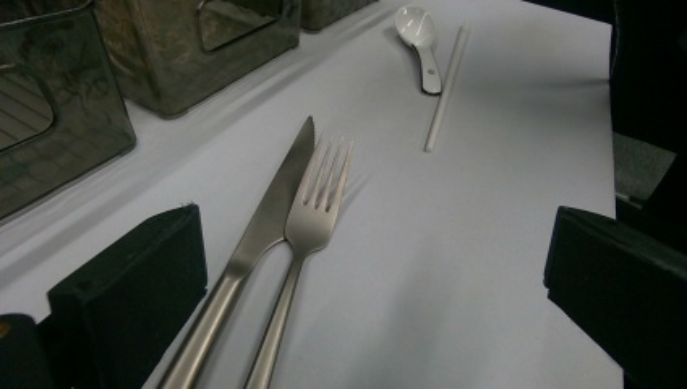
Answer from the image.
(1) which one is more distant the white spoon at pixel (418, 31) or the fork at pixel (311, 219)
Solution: the white spoon
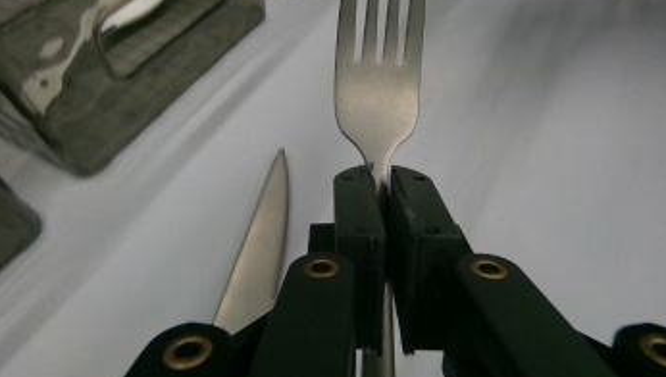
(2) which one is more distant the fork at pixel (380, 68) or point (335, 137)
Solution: point (335, 137)
